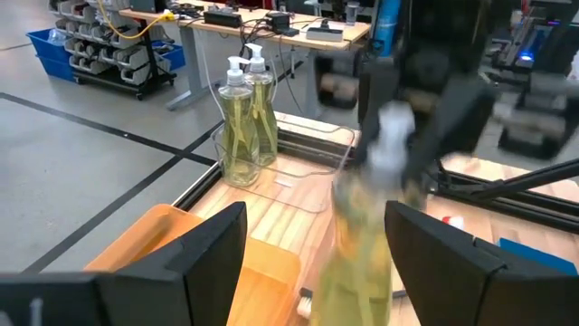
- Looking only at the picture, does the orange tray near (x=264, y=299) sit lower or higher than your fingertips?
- The orange tray near (x=264, y=299) is lower in the picture.
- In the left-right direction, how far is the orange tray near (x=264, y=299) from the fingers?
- For the orange tray near (x=264, y=299): 5.0 centimetres left.
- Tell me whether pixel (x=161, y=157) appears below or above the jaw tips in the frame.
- In the frame, pixel (x=161, y=157) is above the jaw tips.
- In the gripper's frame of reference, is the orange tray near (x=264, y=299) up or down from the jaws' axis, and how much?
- The gripper should go 26.5 centimetres down.
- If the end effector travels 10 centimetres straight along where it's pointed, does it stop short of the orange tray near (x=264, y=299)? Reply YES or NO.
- YES
